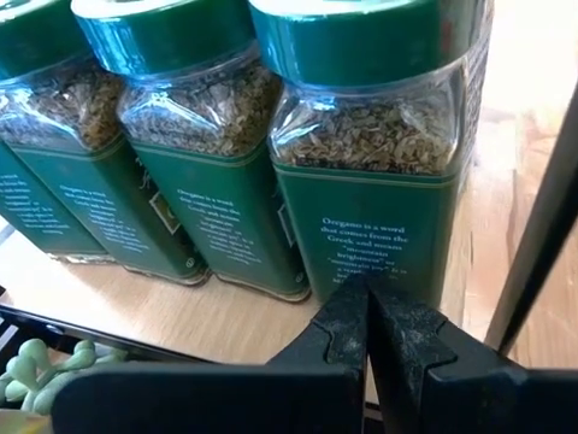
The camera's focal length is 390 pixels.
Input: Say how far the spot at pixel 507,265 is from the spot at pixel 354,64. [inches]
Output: Approximately 6.5 in
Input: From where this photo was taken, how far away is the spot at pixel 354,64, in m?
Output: Approximately 0.064 m
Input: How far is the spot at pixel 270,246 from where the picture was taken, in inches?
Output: Approximately 4.7 in
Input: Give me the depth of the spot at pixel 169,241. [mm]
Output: Approximately 140 mm
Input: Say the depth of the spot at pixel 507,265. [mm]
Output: Approximately 187 mm
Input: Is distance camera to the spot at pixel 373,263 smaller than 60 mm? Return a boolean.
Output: False
